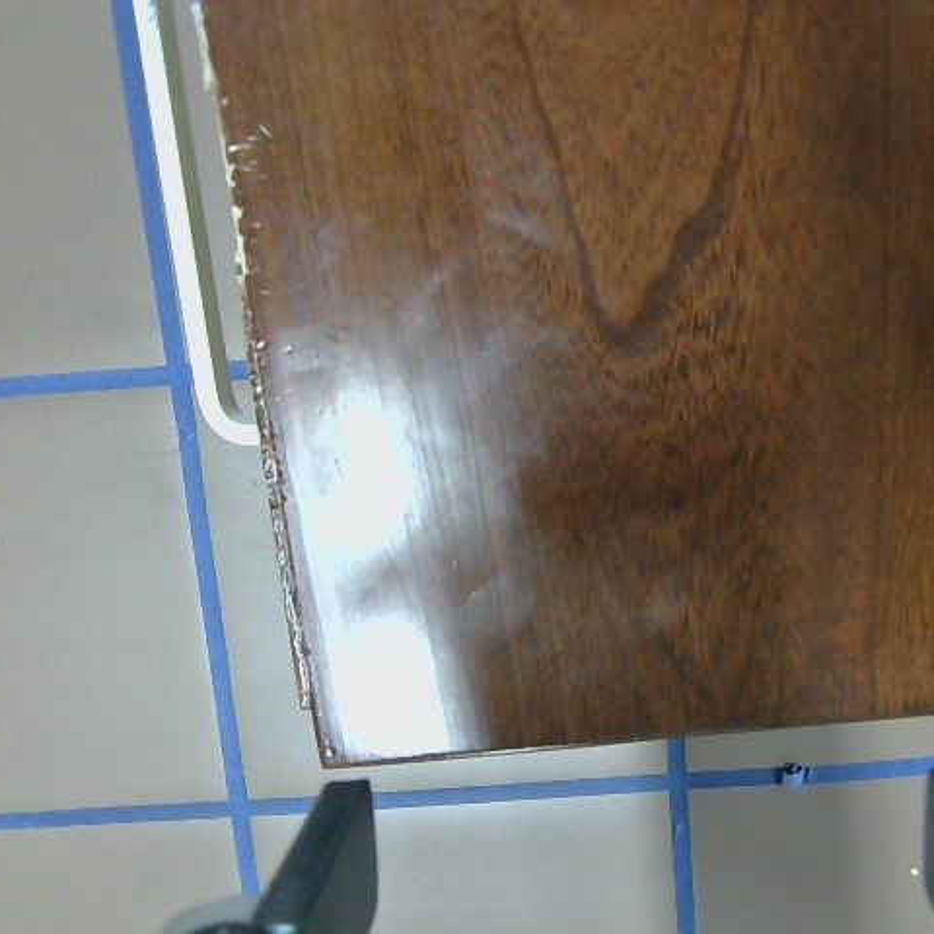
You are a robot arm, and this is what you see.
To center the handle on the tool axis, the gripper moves one hundred forty millimetres left and one hundred twenty-five millimetres up.
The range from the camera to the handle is two hundred ninety-one millimetres.
